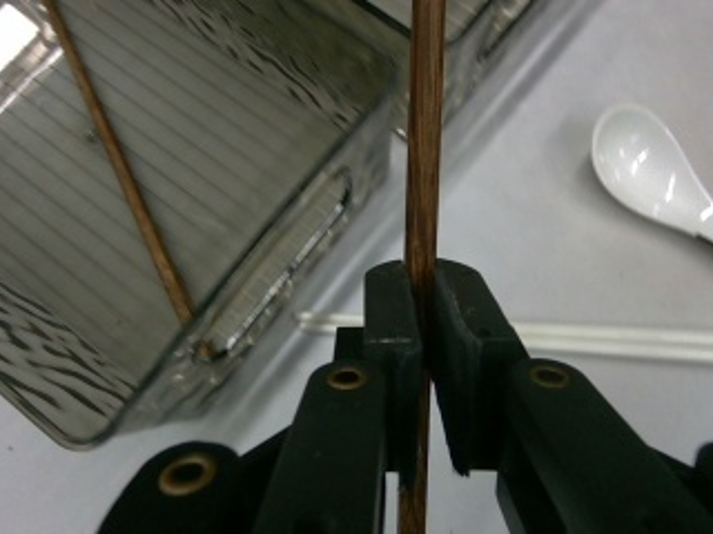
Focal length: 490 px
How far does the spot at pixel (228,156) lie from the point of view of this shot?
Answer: 9.4 in
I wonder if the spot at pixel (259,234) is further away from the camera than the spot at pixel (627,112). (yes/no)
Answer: No
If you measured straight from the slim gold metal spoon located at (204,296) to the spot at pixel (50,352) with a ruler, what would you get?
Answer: Not in frame
